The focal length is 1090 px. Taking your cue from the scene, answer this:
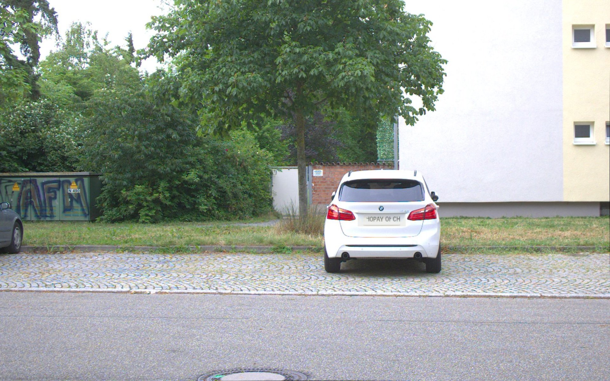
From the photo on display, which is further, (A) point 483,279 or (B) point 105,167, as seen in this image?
(B) point 105,167

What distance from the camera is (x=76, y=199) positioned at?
30.3m

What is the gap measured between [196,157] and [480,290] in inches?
611

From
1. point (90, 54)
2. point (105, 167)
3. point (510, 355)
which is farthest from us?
point (90, 54)

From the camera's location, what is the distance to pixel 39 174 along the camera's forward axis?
3043 cm

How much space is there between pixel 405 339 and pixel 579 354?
151cm

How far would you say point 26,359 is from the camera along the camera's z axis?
8473 mm

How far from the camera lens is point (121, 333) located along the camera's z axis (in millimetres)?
9691

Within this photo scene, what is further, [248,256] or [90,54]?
[90,54]

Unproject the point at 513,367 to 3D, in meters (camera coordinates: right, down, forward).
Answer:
(1.56, 1.33, 8.05)

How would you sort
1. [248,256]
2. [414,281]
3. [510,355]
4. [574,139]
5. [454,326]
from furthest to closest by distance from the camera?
[574,139], [248,256], [414,281], [454,326], [510,355]

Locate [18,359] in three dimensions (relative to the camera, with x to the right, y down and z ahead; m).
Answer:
(-2.21, 1.33, 8.46)

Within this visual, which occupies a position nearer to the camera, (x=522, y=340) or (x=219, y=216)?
(x=522, y=340)

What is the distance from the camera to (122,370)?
7.84 meters

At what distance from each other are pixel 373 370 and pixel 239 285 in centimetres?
751

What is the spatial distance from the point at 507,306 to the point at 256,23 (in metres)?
10.3

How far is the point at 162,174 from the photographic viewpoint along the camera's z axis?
29.0 metres

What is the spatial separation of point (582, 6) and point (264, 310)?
22.3 meters

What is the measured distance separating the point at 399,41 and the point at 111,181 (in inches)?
409

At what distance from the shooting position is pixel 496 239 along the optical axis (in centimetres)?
2158

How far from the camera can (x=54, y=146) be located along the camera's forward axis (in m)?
32.1

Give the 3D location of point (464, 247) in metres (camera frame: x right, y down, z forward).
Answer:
(2.93, 1.10, 19.73)

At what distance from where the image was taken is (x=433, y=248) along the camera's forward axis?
52.7 feet
